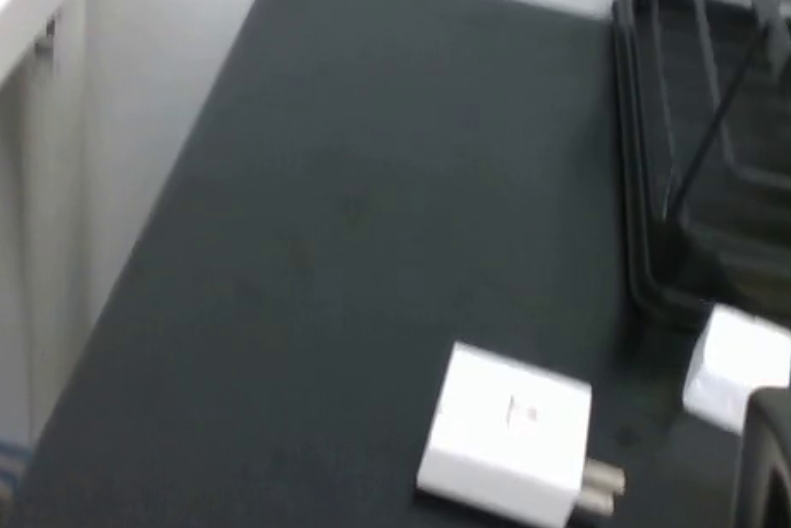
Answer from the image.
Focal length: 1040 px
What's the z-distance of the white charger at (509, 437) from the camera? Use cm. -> Approx. 35.5 cm.
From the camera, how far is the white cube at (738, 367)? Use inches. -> Approx. 16.3 in.
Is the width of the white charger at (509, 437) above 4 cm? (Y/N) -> Y.
